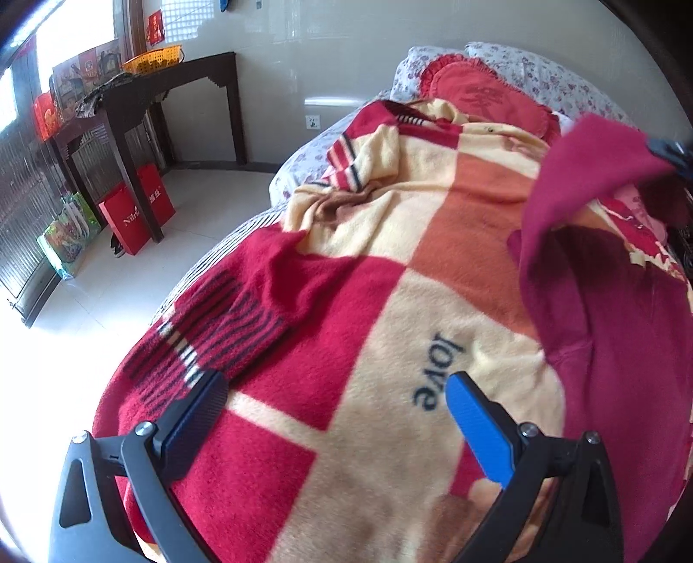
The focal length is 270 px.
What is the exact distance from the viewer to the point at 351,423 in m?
0.126

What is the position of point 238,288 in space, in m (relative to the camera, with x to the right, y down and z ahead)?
(-0.069, -0.005, 0.183)

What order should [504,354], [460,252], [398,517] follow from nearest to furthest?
[398,517], [504,354], [460,252]

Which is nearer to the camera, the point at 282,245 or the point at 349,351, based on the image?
the point at 349,351

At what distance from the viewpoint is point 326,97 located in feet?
3.514

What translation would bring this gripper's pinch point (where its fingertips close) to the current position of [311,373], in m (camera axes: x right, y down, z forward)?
(-0.013, 0.008, 0.010)

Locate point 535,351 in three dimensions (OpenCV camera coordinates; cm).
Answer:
(15.7, 4.4, 16.1)

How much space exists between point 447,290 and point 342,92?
130.3 centimetres

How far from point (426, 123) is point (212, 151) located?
1.697m

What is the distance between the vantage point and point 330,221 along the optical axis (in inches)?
9.22

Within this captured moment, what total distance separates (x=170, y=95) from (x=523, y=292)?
7.118 ft

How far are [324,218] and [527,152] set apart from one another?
1.185 feet

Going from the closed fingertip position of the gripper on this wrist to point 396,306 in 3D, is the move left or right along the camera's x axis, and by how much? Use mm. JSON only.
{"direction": "right", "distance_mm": 40}

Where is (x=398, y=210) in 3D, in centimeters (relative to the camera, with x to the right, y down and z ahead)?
(5.9, -7.9, 23.2)

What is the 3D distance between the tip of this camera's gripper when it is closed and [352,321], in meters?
0.040

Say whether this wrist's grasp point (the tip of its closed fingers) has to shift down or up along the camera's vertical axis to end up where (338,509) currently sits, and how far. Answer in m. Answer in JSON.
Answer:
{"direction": "down", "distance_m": 0.071}

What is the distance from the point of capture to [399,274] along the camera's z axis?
0.604ft

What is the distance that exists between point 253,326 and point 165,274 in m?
1.050

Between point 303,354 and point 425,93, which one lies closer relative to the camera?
point 303,354

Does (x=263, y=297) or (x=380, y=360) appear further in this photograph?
(x=263, y=297)

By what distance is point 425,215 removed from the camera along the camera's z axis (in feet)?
0.739

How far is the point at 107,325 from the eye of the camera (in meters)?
0.814

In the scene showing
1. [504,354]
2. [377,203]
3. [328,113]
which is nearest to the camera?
[504,354]

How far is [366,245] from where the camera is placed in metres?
0.204

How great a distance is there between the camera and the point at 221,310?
175 millimetres

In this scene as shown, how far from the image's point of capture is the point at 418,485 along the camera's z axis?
11.4 centimetres

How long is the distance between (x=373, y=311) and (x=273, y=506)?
0.421 feet
